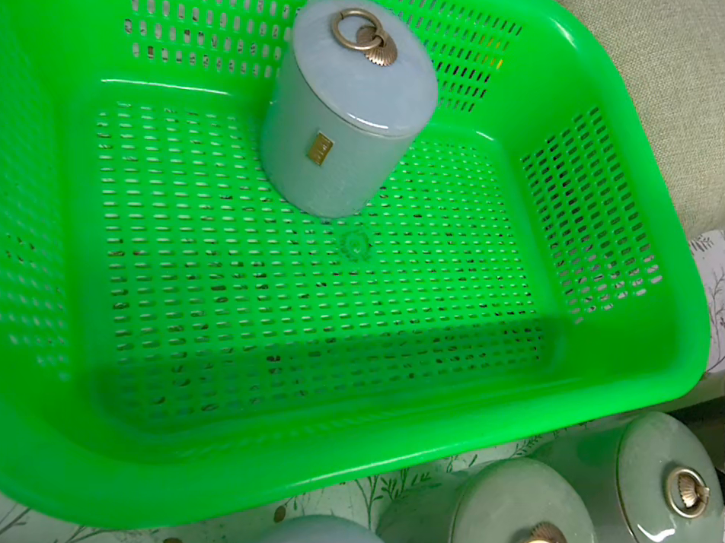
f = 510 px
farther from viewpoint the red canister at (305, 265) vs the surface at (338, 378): not in frame
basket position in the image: (278, 470)
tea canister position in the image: (348, 111)
